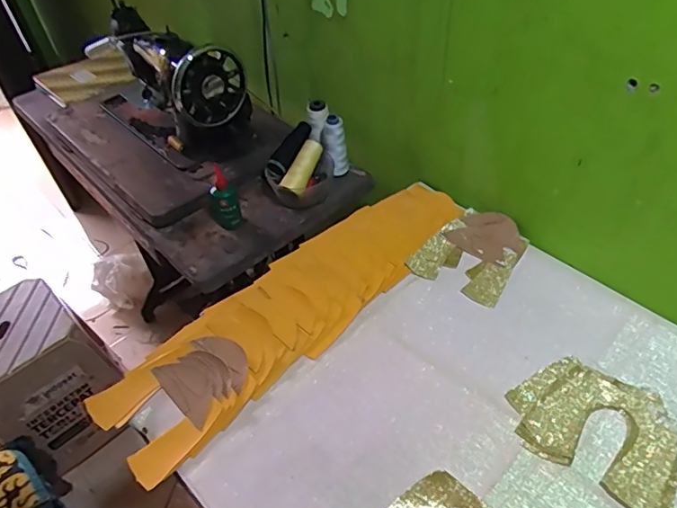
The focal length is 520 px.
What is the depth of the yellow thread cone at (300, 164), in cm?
90.8
